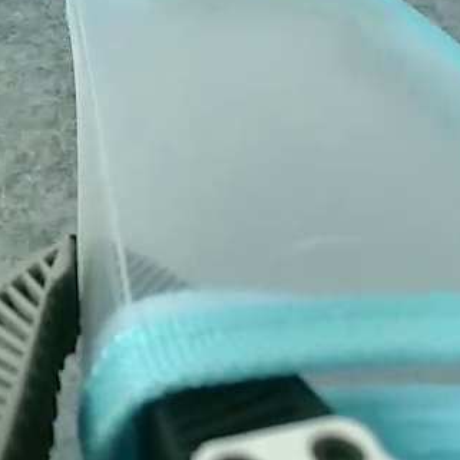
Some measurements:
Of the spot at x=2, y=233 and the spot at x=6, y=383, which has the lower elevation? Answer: The spot at x=2, y=233
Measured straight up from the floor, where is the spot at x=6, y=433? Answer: Approx. 0.104 metres
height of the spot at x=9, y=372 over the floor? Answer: Approx. 0.097 metres
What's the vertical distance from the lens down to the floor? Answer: Approx. 0.191 metres
